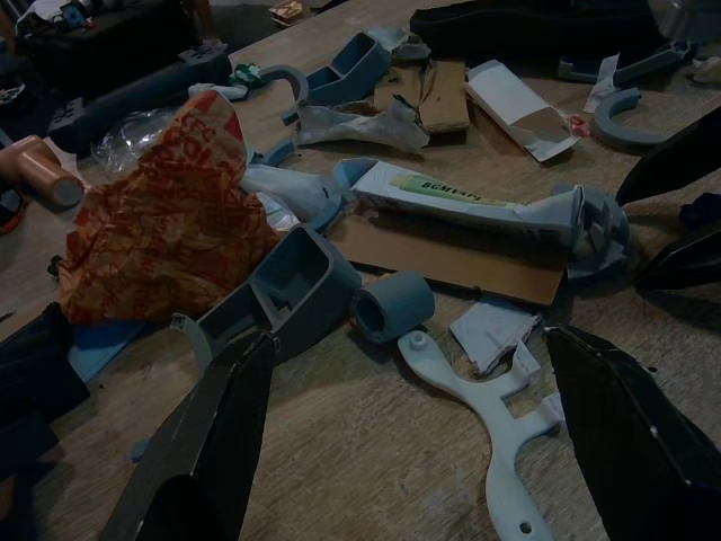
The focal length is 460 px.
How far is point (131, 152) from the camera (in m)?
0.449
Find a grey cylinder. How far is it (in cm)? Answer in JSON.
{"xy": [391, 306], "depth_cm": 21.1}
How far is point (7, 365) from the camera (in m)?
0.235
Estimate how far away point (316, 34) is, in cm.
57.7
